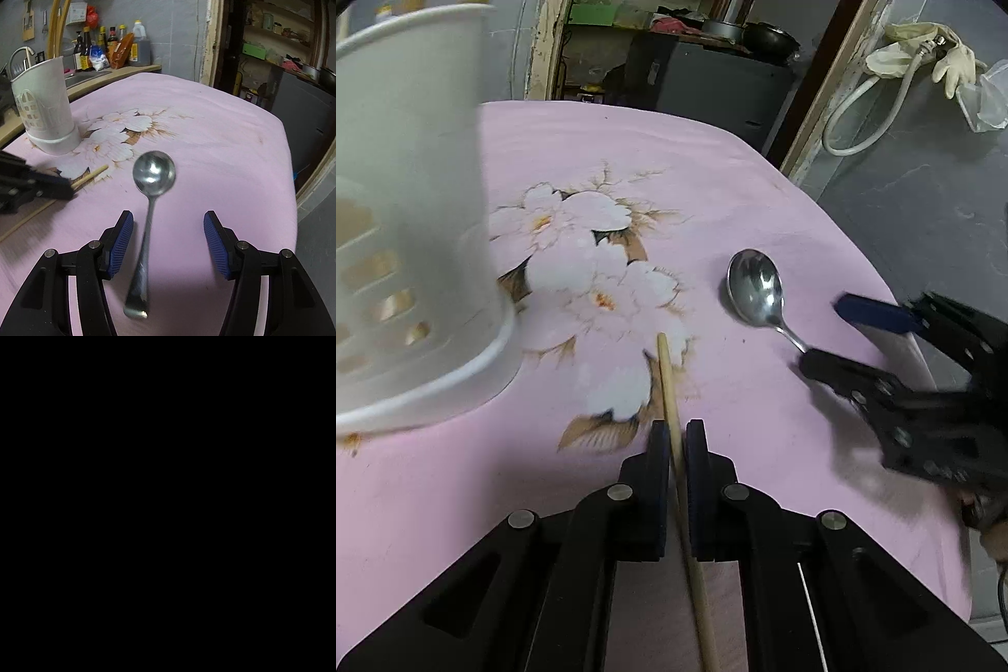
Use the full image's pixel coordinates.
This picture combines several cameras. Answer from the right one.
Question: Depth check: which is nearer the camera, the wooden chopstick at (672,393) or the pink tabletop at (775,181)?
Answer: wooden chopstick

Question: Depth check: which is nearer the camera, the steel spoon at (757,292) or pixel (648,356)?
Answer: pixel (648,356)

Question: Depth check: which is nearer the camera, pixel (793,205) or pixel (756,420)?
Answer: pixel (756,420)

